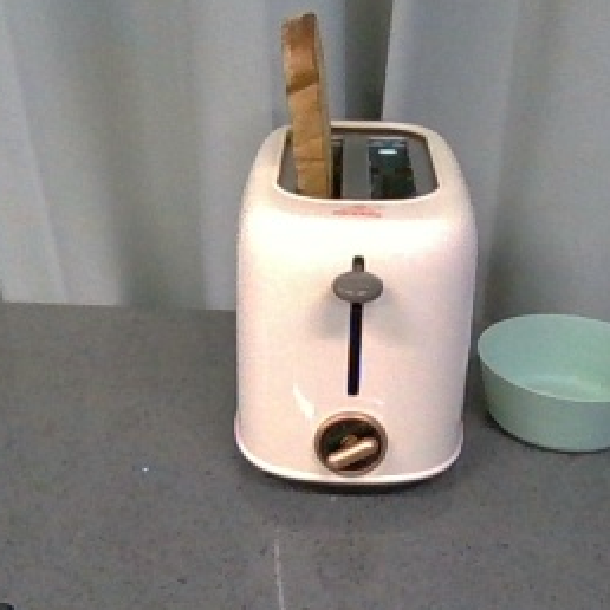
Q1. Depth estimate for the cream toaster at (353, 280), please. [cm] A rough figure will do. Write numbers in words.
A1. forty-five centimetres

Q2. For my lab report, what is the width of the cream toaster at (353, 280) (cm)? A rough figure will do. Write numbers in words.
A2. twelve centimetres

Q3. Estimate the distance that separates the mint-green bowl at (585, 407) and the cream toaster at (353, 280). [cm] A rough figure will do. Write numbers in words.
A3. nineteen centimetres

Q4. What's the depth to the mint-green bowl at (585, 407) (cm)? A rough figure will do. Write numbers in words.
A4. fifty-six centimetres

